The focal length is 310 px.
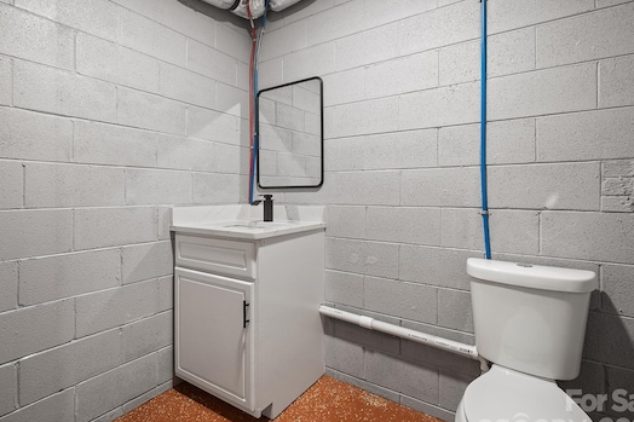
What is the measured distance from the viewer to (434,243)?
1.54 m

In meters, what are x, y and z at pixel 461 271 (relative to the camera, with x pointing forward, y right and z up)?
(1.48, 0.66, -0.28)

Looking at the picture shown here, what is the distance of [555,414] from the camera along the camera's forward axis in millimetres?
953

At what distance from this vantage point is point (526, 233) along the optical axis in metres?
1.36

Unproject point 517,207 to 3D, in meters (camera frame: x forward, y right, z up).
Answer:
(1.37, 0.85, 0.02)

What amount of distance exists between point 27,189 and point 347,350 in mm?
1687

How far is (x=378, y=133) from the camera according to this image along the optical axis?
166 centimetres

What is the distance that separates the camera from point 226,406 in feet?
5.21

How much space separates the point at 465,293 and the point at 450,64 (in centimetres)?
106

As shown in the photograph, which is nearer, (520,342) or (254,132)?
(520,342)

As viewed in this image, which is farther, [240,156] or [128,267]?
[240,156]

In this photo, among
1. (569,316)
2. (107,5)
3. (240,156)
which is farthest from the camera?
(240,156)

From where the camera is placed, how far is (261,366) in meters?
1.41

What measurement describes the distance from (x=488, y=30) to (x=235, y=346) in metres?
1.81

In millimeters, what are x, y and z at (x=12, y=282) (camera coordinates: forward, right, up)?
(1140, -1154, -269)

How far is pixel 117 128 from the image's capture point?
142 centimetres

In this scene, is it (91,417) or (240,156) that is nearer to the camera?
(91,417)

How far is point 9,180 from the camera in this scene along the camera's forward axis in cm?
112

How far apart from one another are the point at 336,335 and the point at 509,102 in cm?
146

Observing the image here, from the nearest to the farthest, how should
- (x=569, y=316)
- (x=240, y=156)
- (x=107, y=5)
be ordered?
(x=569, y=316)
(x=107, y=5)
(x=240, y=156)

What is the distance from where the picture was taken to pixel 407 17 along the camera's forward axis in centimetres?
156

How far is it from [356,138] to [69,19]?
141 centimetres

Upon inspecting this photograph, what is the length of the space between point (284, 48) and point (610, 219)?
183 cm
